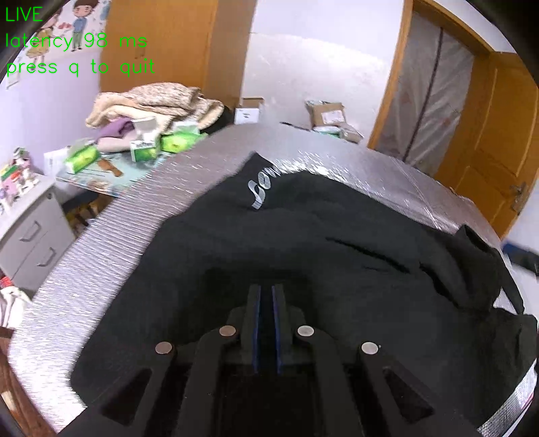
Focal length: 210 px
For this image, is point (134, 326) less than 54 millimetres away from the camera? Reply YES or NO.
NO
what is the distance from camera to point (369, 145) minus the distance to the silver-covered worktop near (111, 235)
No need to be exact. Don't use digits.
one thousand forty-three millimetres
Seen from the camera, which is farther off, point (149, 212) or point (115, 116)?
point (115, 116)
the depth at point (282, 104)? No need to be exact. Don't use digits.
one thousand one hundred ninety-two millimetres
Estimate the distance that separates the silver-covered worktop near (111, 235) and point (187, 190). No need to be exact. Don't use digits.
one hundred eight millimetres
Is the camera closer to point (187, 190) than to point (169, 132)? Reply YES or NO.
YES
